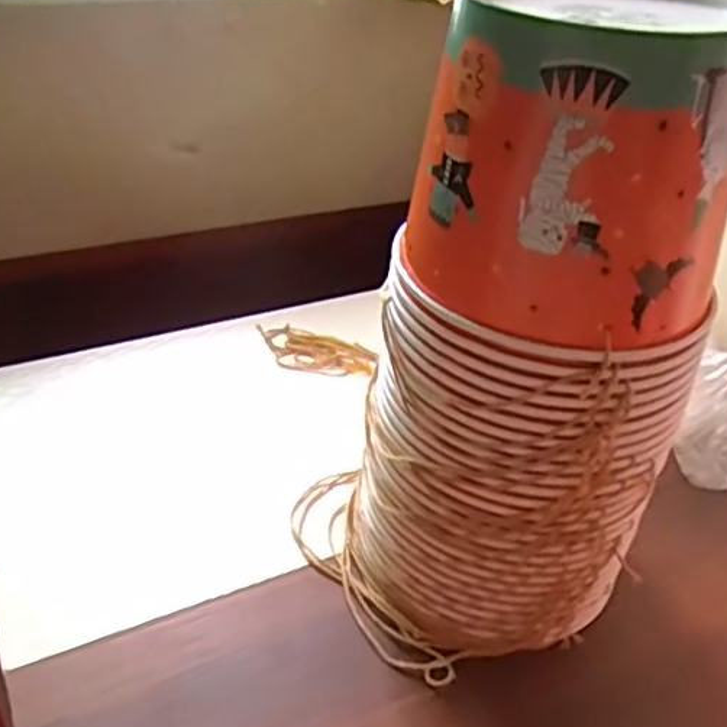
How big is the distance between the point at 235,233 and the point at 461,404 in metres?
0.681

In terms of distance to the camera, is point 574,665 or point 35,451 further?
point 35,451

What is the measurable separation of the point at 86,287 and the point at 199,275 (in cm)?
13.5

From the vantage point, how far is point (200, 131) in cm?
110.0

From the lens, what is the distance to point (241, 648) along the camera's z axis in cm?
45.5

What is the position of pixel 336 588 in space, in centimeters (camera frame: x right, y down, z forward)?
(-1.7, 13.6, 49.6)

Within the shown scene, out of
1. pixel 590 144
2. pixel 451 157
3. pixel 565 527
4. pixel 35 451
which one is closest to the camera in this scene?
pixel 590 144

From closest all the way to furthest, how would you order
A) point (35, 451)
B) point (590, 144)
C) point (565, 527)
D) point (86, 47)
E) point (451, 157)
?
point (590, 144) < point (451, 157) < point (565, 527) < point (35, 451) < point (86, 47)

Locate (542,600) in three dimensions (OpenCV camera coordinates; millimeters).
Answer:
(97, 129, 451)

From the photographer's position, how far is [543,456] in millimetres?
389

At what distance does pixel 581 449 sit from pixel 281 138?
0.886m

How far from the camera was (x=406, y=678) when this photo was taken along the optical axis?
1.480 ft

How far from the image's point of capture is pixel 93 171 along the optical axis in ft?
3.811

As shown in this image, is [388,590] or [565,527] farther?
[388,590]

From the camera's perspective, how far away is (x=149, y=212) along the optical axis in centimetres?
129.1

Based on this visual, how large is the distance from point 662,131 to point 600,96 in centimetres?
2.9

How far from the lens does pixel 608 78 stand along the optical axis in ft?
1.024

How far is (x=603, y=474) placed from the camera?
403 mm

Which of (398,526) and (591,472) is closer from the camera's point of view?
(591,472)

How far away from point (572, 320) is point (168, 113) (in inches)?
32.48

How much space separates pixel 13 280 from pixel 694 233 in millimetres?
722

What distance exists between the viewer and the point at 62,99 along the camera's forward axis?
0.975 metres

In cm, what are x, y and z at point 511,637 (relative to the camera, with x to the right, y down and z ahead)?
(8.3, 15.4, 46.5)
